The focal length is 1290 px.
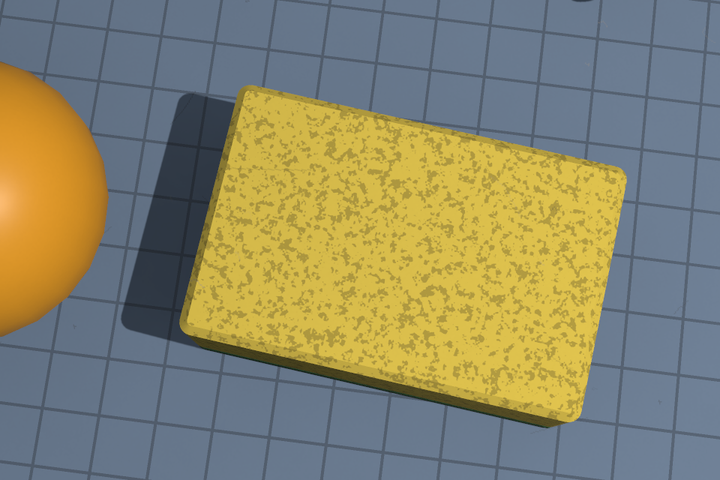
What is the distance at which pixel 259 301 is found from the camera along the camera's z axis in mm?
299

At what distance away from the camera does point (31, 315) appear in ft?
0.982

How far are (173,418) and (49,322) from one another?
0.134 feet

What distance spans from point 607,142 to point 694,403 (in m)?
0.072

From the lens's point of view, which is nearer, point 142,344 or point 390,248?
point 390,248

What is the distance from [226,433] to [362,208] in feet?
0.236

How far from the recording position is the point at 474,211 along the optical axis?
303 millimetres

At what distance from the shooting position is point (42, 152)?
11.31 inches

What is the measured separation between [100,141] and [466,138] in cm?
10.1

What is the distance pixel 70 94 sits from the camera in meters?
0.346

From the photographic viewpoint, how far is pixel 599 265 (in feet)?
0.987

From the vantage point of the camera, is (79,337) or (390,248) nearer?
(390,248)

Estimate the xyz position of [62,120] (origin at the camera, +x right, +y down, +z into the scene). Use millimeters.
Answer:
(-68, -27, 297)

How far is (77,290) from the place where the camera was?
13.23 inches

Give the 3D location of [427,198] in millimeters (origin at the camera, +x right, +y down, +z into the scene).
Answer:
(16, -10, 304)

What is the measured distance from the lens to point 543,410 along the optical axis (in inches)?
11.63

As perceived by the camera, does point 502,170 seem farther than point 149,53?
No
